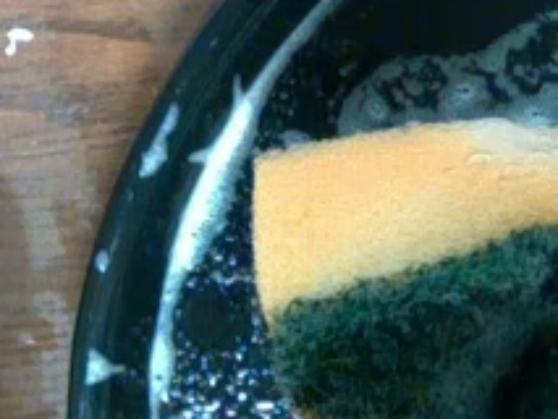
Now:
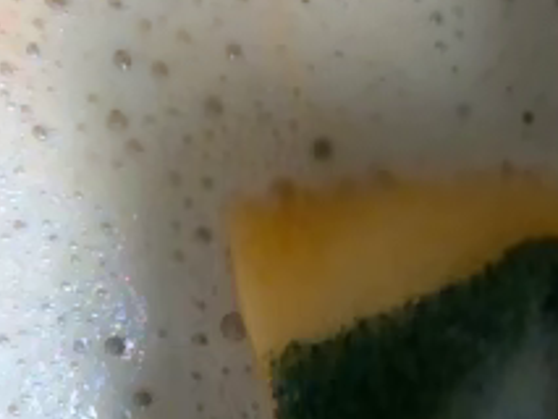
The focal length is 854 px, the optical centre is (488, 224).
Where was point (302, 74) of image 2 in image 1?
out of view
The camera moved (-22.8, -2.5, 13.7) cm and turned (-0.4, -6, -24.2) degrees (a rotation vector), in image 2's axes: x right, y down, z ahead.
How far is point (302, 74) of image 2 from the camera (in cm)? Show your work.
Same point in image 1: out of view, so can't triangulate
Depth: about 8.5 cm
